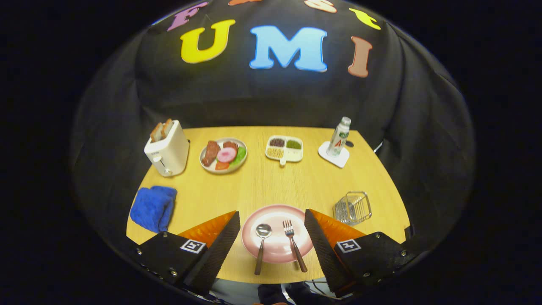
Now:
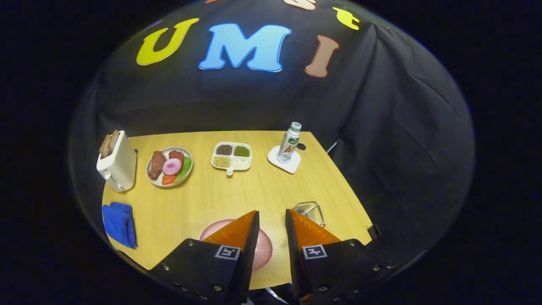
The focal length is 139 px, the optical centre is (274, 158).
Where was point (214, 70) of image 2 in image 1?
[265, 70]
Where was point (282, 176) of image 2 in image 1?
[331, 170]
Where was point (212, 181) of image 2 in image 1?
[264, 170]
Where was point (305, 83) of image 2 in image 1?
[349, 82]
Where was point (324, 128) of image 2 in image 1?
[371, 127]
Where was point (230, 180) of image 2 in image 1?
[282, 170]
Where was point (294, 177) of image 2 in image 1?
[343, 172]
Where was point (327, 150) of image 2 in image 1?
[373, 149]
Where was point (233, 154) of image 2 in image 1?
[285, 146]
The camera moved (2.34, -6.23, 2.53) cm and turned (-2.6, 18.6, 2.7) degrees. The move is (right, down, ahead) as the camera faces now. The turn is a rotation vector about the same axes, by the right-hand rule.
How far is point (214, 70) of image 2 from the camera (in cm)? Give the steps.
Same point in image 1: (265, 70)
Lens distortion: too large to triangulate
Depth by eye ≈ 41.5 cm
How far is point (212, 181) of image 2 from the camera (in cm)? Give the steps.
Same point in image 1: (264, 170)
Lens distortion: too large to triangulate
Depth by eye ≈ 45.0 cm
